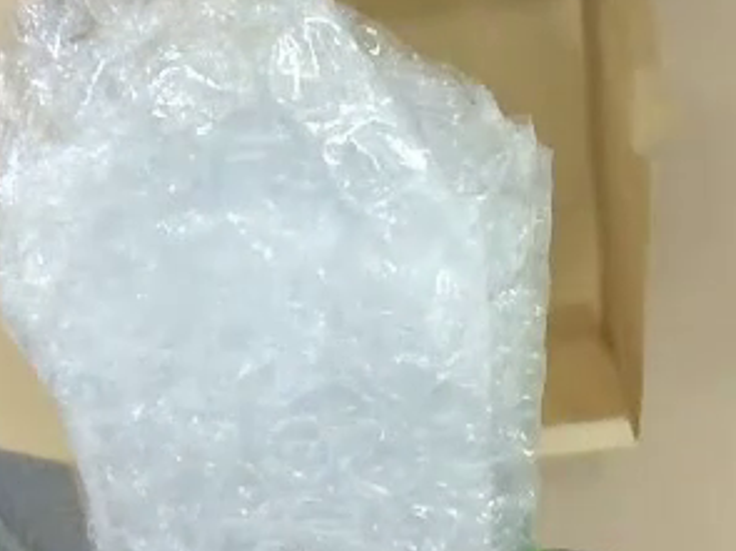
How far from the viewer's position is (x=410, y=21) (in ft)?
1.163

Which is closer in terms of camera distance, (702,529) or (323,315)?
(323,315)

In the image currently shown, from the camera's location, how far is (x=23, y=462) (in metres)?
1.606

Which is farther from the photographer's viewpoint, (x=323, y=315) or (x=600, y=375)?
(x=600, y=375)

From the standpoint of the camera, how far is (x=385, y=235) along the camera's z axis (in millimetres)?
89

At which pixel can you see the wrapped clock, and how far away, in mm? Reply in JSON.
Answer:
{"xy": [280, 397], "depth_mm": 94}

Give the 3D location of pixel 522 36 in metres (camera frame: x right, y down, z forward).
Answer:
(0.063, -0.096, 0.353)

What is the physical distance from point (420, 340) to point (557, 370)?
28.5cm

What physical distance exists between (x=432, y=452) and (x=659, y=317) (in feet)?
1.065

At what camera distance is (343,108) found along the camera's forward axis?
85 millimetres

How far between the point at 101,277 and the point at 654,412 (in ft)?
1.217

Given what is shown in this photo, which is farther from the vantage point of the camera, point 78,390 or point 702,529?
point 702,529

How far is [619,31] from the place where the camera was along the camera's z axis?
0.296m

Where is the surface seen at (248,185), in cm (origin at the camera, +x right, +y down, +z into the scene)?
(-1.2, -0.9, 8.7)

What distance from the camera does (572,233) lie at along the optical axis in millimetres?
384

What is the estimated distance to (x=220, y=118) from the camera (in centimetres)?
8.6

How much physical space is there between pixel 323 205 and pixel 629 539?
1.354ft

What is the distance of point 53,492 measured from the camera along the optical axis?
5.325 feet
